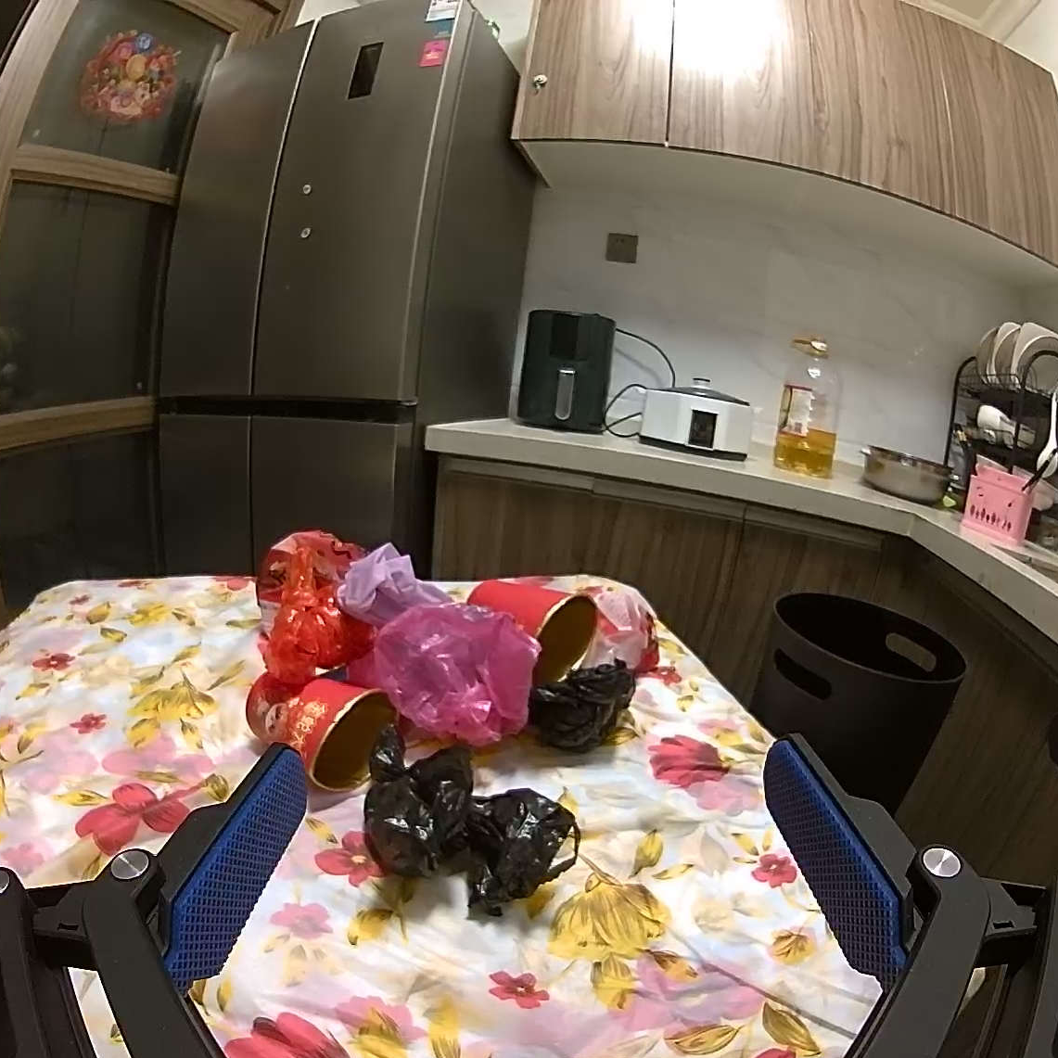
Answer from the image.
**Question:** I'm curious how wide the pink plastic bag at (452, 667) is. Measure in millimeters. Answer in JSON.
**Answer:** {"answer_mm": 102}

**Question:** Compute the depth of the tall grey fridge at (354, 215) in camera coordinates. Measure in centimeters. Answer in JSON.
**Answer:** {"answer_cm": 85.2}

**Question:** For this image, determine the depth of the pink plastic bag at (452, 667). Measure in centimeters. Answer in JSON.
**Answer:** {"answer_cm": 35.0}

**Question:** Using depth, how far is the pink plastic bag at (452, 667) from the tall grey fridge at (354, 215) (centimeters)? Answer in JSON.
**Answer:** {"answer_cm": 95.0}

